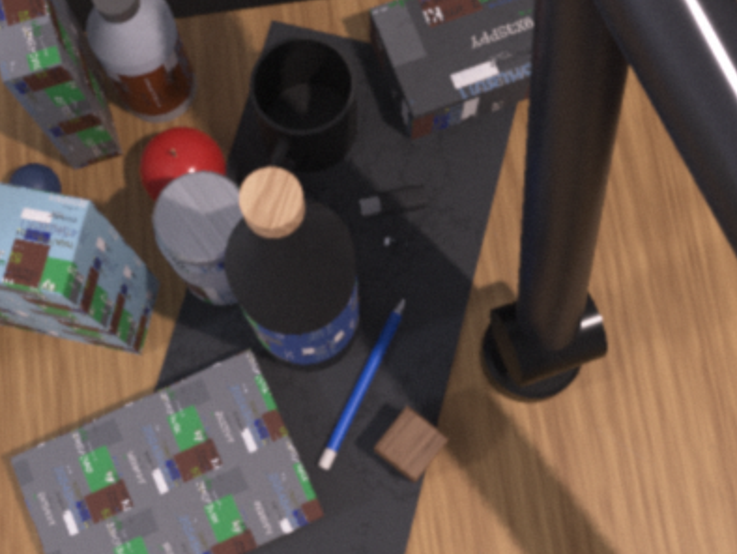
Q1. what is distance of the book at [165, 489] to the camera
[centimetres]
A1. 72.4

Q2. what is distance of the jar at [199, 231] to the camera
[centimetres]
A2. 66.7

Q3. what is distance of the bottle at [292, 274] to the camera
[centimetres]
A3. 55.4

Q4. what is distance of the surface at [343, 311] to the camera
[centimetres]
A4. 63.0

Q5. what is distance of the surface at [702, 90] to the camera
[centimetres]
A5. 35.8

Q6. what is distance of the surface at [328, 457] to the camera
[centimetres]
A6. 74.8

